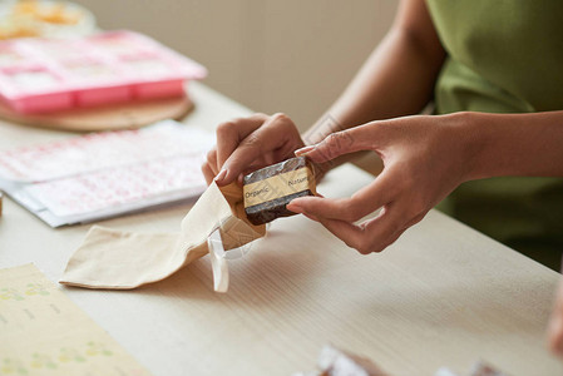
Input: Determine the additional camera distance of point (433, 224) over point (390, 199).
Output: Approx. 15.5 centimetres
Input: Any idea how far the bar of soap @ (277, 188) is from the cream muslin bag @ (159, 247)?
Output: Approx. 12.8 centimetres
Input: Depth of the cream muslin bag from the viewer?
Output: Approx. 92.3 centimetres
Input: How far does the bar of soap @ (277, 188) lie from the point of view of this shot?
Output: Approx. 86.1 centimetres
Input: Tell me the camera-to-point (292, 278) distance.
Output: Approx. 88.2 centimetres
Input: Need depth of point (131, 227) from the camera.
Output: Approx. 97.3 centimetres
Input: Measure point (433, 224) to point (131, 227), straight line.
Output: Approx. 27.0 centimetres
